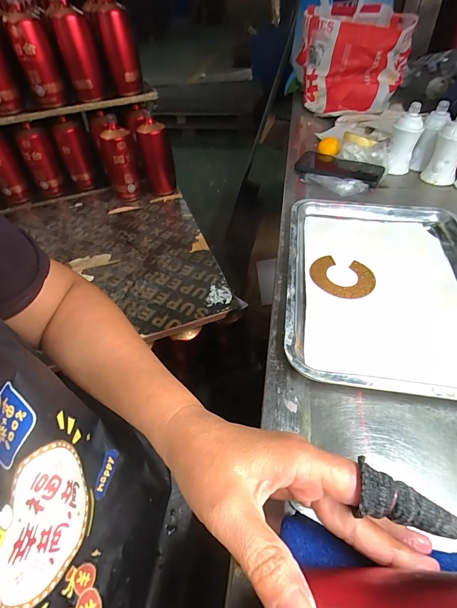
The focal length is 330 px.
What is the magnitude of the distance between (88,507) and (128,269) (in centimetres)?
53.6

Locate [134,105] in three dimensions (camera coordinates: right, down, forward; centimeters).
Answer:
(-26.4, -55.9, 92.5)

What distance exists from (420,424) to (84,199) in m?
0.985

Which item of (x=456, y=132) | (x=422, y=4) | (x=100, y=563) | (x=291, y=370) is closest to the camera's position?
(x=100, y=563)

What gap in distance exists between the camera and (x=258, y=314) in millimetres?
1182

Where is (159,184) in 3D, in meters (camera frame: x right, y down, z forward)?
(-0.200, -0.343, 0.947)

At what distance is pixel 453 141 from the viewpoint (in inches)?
23.43

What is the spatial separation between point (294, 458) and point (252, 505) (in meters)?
0.032

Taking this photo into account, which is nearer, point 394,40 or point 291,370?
point 291,370

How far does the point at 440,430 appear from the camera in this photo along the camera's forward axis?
304 mm

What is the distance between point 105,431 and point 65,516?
0.069 meters

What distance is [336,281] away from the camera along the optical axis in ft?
1.448

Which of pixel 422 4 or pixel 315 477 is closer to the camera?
pixel 315 477

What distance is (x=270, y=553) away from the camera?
0.511ft

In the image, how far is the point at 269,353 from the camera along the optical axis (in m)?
0.357

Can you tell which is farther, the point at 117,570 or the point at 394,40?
the point at 394,40

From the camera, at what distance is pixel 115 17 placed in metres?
0.812

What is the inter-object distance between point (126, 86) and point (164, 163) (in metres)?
0.204

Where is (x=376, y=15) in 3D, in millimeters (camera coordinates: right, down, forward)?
(426, -832, 943)

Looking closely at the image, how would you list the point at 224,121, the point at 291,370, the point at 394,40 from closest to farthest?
the point at 291,370, the point at 394,40, the point at 224,121

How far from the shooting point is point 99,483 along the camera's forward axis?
263 millimetres

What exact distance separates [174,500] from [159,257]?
1.614 ft

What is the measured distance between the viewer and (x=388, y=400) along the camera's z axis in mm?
325
